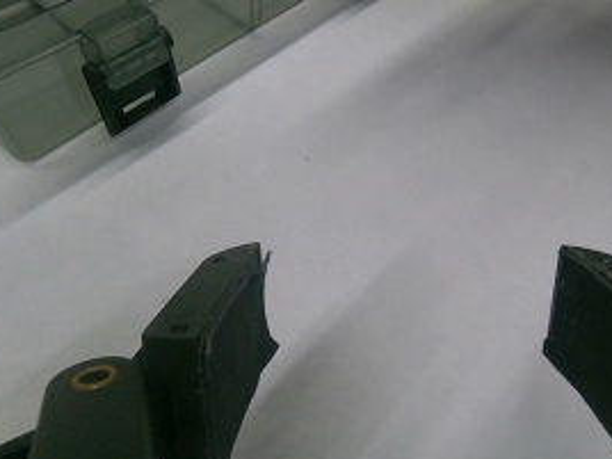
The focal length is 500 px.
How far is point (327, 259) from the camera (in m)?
0.149
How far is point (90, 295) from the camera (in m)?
0.131
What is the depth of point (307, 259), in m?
0.148
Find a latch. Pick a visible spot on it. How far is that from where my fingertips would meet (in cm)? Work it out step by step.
Where the fingertips would meet: at (400, 307), depth ≈ 11.4 cm
Latch: at (129, 69), depth ≈ 14.0 cm
Ahead = object depth - fingertip depth = 14.0 - 11.4 = 2.6 cm
Right of the fingertips ≈ -7.5 cm
Down from the fingertips ≈ -6.6 cm
Distance = sqrt(ahead^2 + right^2 + down^2) = sqrt(2.6^2 + (-7.5)^2 + (-6.6)^2) = 10.3 cm
